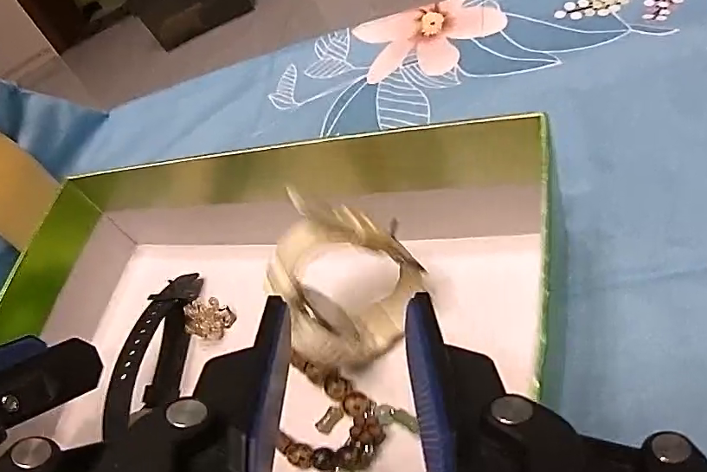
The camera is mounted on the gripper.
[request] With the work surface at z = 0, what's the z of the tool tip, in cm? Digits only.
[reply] 9.1
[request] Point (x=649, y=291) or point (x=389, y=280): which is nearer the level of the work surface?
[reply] point (x=649, y=291)
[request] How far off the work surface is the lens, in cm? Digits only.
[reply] 20.2
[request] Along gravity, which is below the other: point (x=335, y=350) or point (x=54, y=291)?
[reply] point (x=335, y=350)
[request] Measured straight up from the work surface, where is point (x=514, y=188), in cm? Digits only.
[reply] 3.6
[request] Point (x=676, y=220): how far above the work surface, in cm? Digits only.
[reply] 0.0
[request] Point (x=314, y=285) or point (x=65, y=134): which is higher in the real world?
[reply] point (x=314, y=285)
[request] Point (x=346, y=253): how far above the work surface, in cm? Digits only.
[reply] 4.9
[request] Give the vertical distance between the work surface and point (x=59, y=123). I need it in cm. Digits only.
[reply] 3.7
